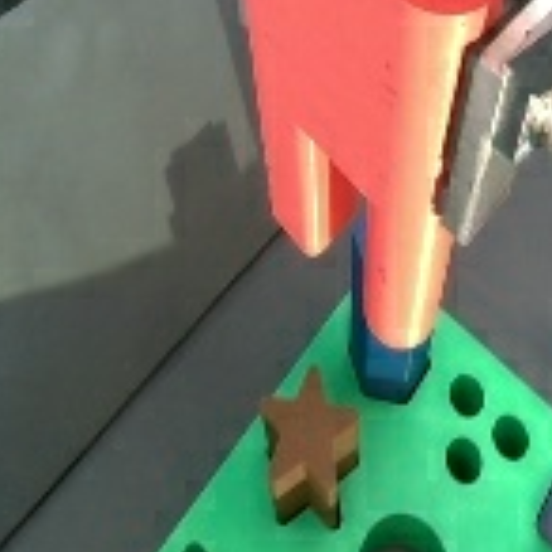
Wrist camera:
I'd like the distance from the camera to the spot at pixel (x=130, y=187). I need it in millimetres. 427 mm.
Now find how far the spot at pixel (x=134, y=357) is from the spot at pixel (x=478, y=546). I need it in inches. 9.8 in.
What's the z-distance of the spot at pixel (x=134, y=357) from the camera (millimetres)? 438 mm.
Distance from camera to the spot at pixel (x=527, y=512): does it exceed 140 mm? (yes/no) Yes.
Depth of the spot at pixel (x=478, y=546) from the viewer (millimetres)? 332 mm.
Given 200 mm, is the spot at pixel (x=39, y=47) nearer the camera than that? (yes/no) No.
